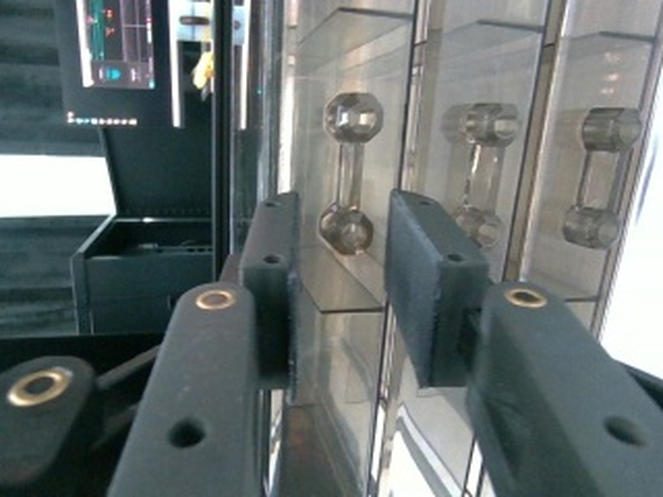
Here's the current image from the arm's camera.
The lit screen at (119, 56) sits 1.23 metres from the camera.
Straight-line distance, the lit screen at (119, 56) to the point at (628, 166): 1.39 metres.
The camera is separated from the point at (628, 166) by 0.12 metres.
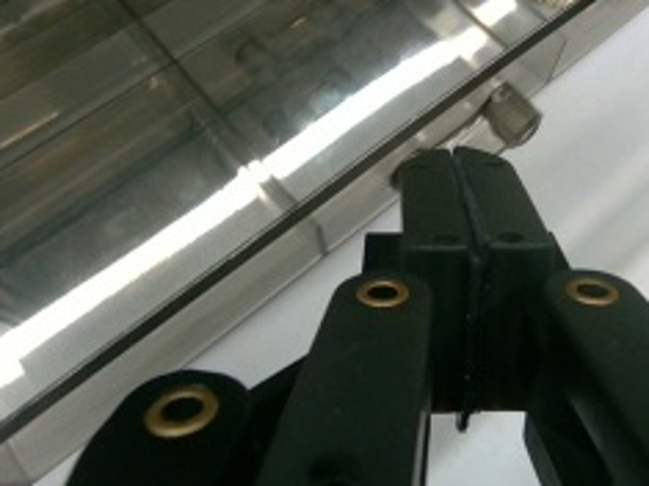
The point at (454, 365) sits 0.09 metres from the camera.
Straight-line distance, the point at (479, 280) to the point at (263, 310): 0.13 metres.
The camera is separated from the point at (28, 363) by 0.20 metres.
